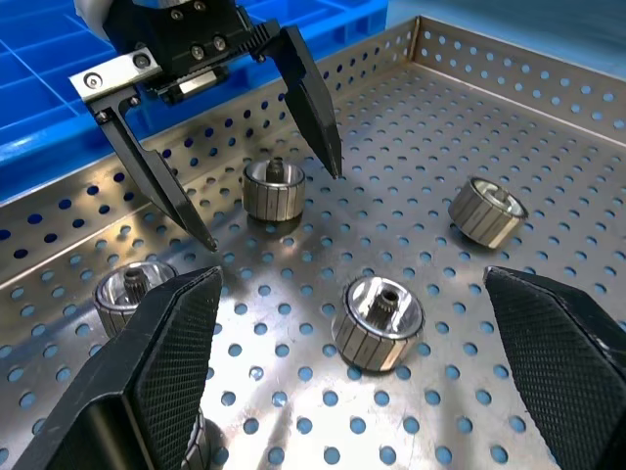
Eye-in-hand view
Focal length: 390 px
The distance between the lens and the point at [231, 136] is 26 centimeters.
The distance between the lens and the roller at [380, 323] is 15 centimeters.
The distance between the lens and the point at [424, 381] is 16 centimeters.
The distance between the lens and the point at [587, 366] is 6 centimeters.
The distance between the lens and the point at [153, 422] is 6 centimeters.
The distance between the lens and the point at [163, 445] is 6 centimeters.
